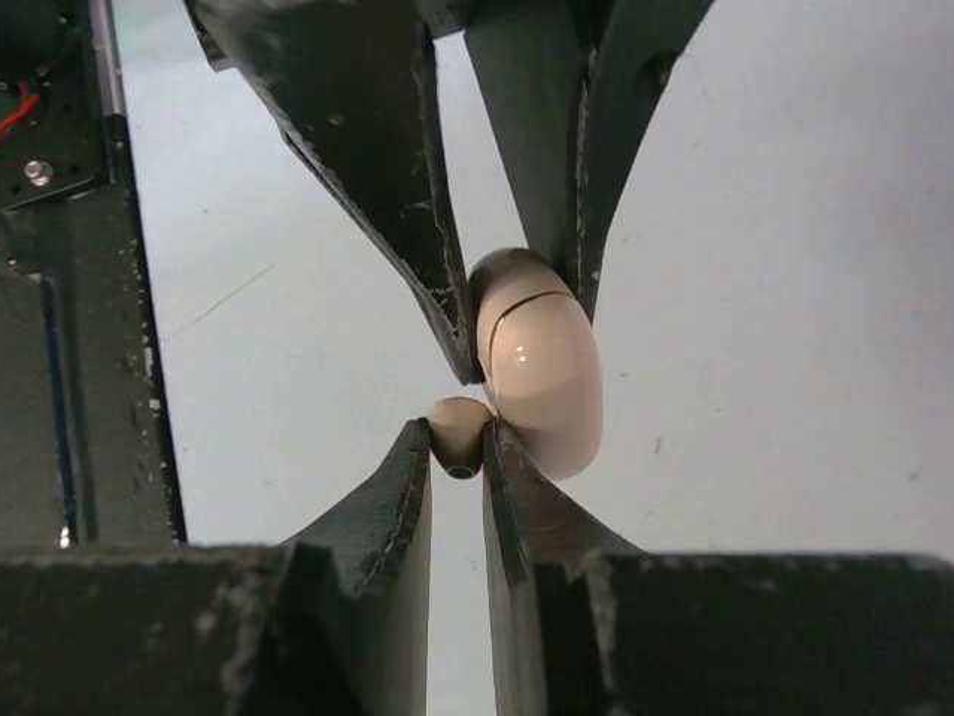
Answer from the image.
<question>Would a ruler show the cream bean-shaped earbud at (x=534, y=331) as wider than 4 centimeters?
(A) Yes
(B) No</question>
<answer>(B) No</answer>
